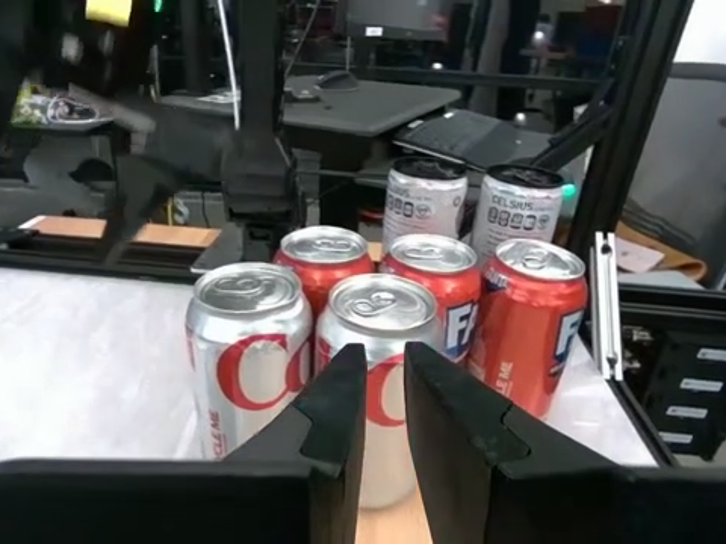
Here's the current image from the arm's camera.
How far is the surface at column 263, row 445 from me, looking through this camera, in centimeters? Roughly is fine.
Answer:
6cm
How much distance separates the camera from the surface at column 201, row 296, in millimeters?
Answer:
208mm
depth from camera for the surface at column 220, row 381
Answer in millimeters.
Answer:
207mm
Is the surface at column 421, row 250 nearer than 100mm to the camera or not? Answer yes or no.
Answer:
no
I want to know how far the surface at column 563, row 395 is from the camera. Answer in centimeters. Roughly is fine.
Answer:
46cm
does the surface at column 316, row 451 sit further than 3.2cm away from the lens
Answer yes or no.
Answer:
yes
